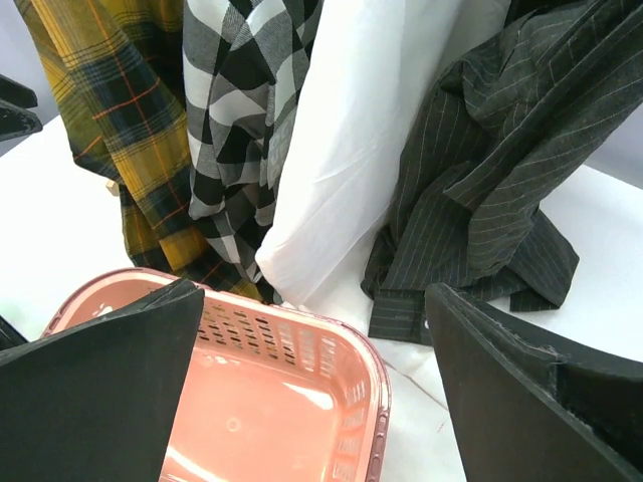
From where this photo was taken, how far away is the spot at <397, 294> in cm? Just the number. 46.8
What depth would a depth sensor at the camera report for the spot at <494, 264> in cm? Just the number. 36.1
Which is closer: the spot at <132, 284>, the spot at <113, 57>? spot at <113, 57>
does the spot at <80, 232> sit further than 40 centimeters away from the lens Yes
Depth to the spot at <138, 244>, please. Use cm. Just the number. 44.1
